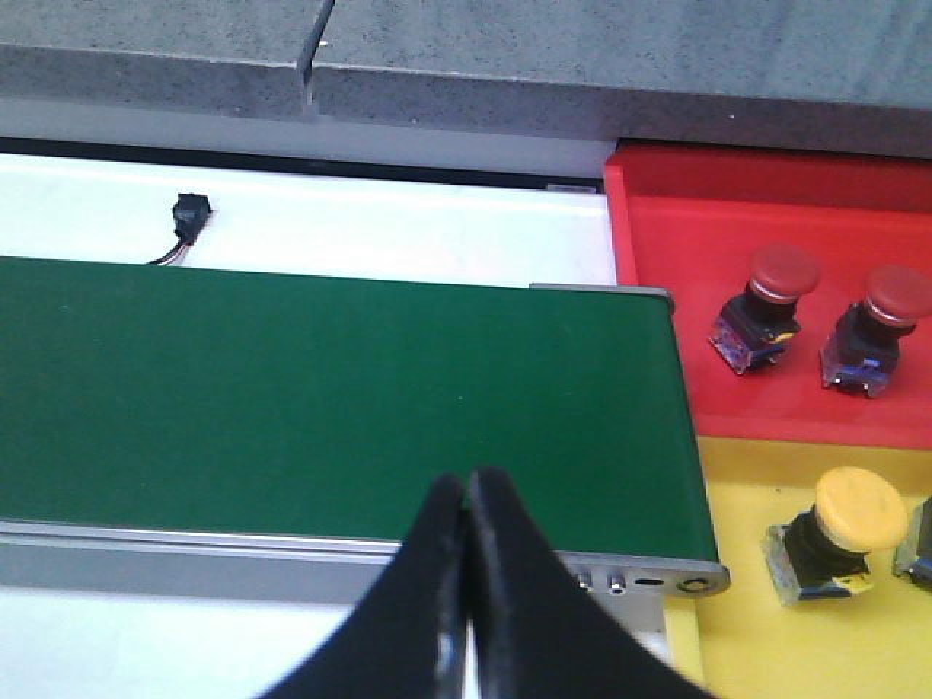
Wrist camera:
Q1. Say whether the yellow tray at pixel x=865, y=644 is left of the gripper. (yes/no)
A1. no

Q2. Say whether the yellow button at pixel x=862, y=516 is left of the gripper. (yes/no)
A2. no

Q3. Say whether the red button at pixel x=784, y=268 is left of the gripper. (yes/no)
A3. no

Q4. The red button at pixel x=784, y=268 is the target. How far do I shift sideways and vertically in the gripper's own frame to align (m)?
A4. right by 0.17 m, down by 0.03 m

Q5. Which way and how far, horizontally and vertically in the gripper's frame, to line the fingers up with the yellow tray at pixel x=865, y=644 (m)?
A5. right by 0.19 m, down by 0.19 m

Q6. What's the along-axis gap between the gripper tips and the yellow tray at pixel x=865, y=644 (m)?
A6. 0.17 m

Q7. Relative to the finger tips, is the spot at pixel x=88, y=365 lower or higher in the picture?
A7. higher

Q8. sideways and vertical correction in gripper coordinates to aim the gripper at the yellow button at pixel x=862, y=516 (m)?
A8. right by 0.16 m, down by 0.11 m

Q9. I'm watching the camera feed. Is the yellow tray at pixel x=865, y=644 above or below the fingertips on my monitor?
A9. below

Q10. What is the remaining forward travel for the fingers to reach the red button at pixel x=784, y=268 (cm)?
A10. 28 cm

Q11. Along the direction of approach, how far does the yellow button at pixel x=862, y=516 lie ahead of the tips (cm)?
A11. 16 cm

